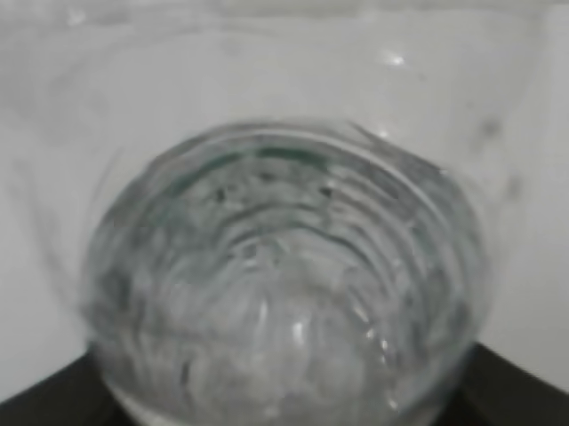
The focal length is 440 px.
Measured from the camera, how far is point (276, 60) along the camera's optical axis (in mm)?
318

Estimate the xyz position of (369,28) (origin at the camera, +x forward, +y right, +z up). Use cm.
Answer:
(34.0, 6.4, 13.1)

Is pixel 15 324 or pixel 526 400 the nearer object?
pixel 526 400

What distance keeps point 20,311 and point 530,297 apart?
18.3 centimetres

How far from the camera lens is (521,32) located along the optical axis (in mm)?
310

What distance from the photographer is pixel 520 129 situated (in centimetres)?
22.4

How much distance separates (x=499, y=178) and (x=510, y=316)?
0.249ft

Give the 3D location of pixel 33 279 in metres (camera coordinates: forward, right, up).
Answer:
(0.176, -0.101, -0.033)

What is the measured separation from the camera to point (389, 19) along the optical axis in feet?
1.147

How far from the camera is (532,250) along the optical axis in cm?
16.6

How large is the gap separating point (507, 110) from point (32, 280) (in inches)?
9.59

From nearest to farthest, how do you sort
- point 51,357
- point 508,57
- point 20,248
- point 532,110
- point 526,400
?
1. point 526,400
2. point 51,357
3. point 20,248
4. point 532,110
5. point 508,57

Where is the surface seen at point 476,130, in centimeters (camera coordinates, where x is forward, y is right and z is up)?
(22.9, 9.9, 3.5)

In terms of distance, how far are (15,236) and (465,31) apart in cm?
31.2

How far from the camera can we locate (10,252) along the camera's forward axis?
188 mm

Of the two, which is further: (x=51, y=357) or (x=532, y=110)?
(x=532, y=110)

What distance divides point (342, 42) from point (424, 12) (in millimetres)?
80

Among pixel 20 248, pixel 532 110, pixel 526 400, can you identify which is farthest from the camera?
pixel 532 110

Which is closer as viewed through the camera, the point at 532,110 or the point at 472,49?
the point at 532,110

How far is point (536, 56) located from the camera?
28.2 cm

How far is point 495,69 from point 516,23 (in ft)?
0.259

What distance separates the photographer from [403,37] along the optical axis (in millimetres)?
322

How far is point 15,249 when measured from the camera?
19.0cm
